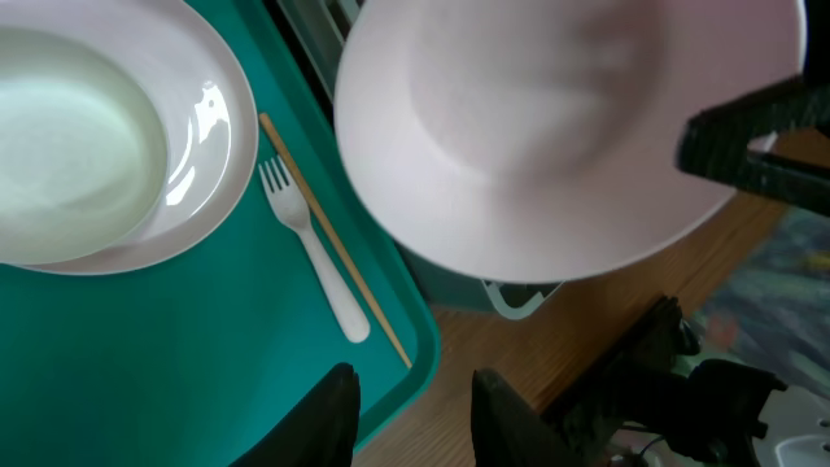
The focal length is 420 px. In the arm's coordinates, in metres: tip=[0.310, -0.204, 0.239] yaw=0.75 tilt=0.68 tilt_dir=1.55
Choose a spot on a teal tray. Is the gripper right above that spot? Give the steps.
Teal tray: pixel (162, 358)
Going straight down, the gripper lands at: (252, 282)
Gap right in the image ≈ -0.056 m
Gap up in the image ≈ -0.049 m
Image right, in the arm's axes = (cos(yaw), sin(yaw)) = (cos(0.75), sin(0.75)) = (0.732, 0.682)
Image up, in the arm's axes = (-sin(yaw), cos(yaw)) = (-0.682, 0.732)
Move = gap right × image right + gap up × image up = -0.056 × (0.732, 0.682) + (-0.049) × (-0.682, 0.732) = (-0.008, -0.074) m
New position = tip + move = (0.310, -0.204) + (-0.008, -0.074) = (0.302, -0.278) m
Length of the move = √((-0.008)² + (-0.074)²) = 0.074 m
Lined up (within 0.02 m)? 0.074 ≥ 0.02, so no
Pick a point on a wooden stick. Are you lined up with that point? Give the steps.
Wooden stick: pixel (266, 122)
Going straight down, the gripper lands at: (252, 282)
Gap right in the image ≈ 0.008 m
Gap up in the image ≈ 0.118 m
Image right, in the arm's axes = (cos(yaw), sin(yaw)) = (cos(0.75), sin(0.75)) = (0.732, 0.682)
Image up, in the arm's axes = (-sin(yaw), cos(yaw)) = (-0.682, 0.732)
Move = gap right × image right + gap up × image up = 0.008 × (0.732, 0.682) + 0.118 × (-0.682, 0.732) = (-0.075, 0.092) m
New position = tip + move = (0.310, -0.204) + (-0.075, 0.092) = (0.235, -0.112) m
Length of the move = √((-0.075)² + 0.092²) = 0.119 m
Lined up (within 0.02 m)? 0.119 ≥ 0.02, so no
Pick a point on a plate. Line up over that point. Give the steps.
Plate: pixel (151, 34)
Going straight down, the gripper lands at: (252, 282)
Gap right in the image ≈ -0.066 m
Gap up in the image ≈ 0.165 m
Image right, in the arm's axes = (cos(yaw), sin(yaw)) = (cos(0.75), sin(0.75)) = (0.732, 0.682)
Image up, in the arm's axes = (-sin(yaw), cos(yaw)) = (-0.682, 0.732)
Move = gap right × image right + gap up × image up = -0.066 × (0.732, 0.682) + 0.165 × (-0.682, 0.732) = (-0.161, 0.076) m
New position = tip + move = (0.310, -0.204) + (-0.161, 0.076) = (0.149, -0.128) m
Length of the move = √((-0.161)² + 0.076²) = 0.178 m
Lined up before moving (within 0.02 m)? 0.178 ≥ 0.02, so no
